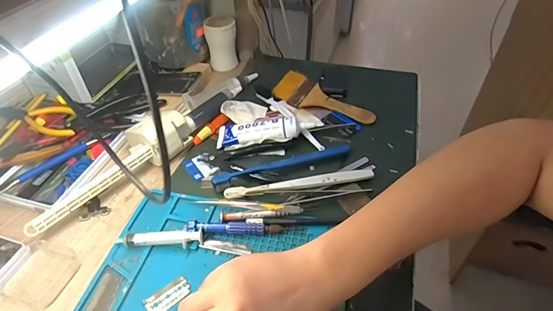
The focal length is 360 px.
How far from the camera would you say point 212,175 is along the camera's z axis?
45.8 centimetres

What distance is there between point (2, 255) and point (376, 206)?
0.389 metres

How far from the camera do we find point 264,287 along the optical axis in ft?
0.861

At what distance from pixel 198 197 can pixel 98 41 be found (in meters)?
0.448

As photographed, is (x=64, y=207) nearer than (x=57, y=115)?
Yes

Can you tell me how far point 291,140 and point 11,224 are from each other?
35.1 cm

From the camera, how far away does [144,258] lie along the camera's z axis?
36.7cm

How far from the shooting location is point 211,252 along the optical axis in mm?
374

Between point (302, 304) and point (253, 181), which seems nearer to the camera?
point (302, 304)

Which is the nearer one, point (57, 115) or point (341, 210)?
point (341, 210)

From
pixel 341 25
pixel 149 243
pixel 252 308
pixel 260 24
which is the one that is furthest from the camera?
pixel 341 25

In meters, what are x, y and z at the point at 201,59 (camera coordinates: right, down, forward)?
(-0.132, -0.167, 0.631)

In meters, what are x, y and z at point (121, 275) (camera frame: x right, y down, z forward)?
(-0.155, 0.119, 0.352)

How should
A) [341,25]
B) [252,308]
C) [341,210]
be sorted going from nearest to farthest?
[252,308] < [341,210] < [341,25]

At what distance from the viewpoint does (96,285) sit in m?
0.344

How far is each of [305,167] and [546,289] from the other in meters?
0.959

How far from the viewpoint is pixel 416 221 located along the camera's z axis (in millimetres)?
287

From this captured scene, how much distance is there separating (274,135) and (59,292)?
297mm

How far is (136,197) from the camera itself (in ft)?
1.435

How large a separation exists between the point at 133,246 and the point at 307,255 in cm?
19.7

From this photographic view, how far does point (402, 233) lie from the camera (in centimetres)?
28.9

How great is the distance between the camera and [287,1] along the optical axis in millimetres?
1176

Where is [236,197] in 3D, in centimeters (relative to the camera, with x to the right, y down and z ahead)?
(-4.7, 4.9, 41.6)
